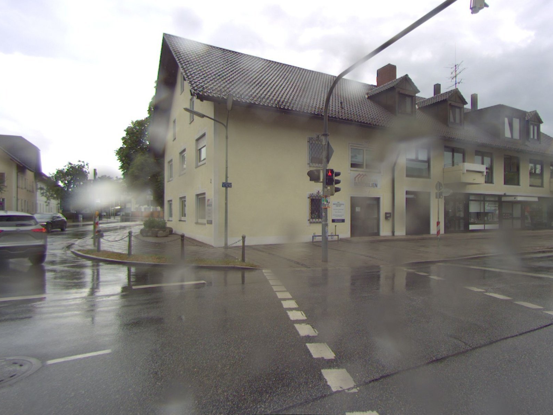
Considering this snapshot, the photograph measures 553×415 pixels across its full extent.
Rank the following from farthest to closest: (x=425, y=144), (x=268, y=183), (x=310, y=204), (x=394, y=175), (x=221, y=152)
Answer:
(x=425, y=144) → (x=394, y=175) → (x=310, y=204) → (x=268, y=183) → (x=221, y=152)

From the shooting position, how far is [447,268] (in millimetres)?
15961

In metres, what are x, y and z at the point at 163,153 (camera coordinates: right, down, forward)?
(-8.47, -3.90, 26.05)

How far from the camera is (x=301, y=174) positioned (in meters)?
16.9

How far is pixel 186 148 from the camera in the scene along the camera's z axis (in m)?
19.2

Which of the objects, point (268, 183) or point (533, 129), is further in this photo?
point (533, 129)

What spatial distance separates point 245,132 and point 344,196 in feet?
20.5

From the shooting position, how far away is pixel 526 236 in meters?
20.6

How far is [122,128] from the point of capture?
1269 inches

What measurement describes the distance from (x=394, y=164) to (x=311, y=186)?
602 cm

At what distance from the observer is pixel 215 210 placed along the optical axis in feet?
49.0

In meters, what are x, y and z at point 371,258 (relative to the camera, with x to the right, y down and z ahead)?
(3.35, 1.73, 11.87)

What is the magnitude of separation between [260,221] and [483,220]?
17.3 metres

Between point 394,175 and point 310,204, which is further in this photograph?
point 394,175

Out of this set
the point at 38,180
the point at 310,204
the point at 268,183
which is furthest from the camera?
the point at 38,180

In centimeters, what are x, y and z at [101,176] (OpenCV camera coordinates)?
(-1082, -182, 2164)

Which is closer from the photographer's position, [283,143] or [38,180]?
[283,143]

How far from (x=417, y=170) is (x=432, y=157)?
1338 millimetres

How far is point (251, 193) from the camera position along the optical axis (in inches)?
617

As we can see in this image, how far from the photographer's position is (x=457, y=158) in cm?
2267

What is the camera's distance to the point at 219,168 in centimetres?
1502

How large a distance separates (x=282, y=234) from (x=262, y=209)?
5.19 feet

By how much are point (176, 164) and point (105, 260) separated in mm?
10894
